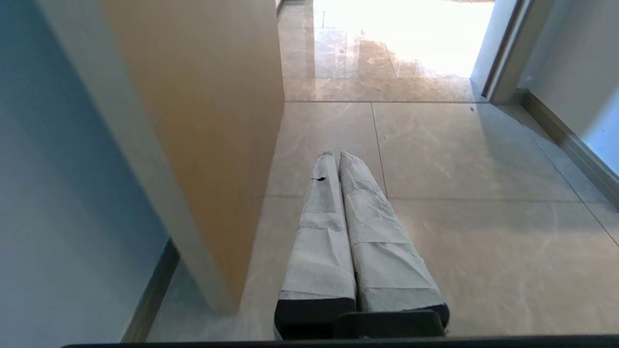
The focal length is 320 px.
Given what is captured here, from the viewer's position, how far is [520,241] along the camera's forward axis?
880 millimetres

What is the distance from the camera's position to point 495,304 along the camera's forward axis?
75.1 cm

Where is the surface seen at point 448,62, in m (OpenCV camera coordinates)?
(0.780, -0.656, 1.774)

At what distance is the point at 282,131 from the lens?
130.0cm

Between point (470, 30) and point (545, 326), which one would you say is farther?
point (470, 30)

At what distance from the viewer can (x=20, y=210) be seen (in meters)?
0.425

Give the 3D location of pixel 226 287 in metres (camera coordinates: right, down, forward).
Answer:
(-0.174, 0.226, 0.654)

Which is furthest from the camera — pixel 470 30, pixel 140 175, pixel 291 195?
pixel 470 30

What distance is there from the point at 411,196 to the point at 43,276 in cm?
91.4

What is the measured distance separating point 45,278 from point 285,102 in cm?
117.0

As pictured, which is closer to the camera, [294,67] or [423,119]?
[423,119]

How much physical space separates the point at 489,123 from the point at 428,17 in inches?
57.37

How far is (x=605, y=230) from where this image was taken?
0.901 metres

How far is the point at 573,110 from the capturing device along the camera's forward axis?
113.3 centimetres

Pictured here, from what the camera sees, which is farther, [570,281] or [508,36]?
[508,36]

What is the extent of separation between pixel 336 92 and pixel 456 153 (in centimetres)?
64.6

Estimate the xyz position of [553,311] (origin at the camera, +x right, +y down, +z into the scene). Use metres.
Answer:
(0.571, 0.311, 0.735)

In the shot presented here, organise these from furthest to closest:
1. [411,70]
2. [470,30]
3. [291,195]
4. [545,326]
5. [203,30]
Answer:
1. [470,30]
2. [411,70]
3. [291,195]
4. [545,326]
5. [203,30]

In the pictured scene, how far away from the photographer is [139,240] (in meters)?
0.696

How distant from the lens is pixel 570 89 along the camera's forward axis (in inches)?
45.18

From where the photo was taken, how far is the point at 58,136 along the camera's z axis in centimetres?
48.1

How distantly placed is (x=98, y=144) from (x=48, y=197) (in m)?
0.137

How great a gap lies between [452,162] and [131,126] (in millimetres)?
1053
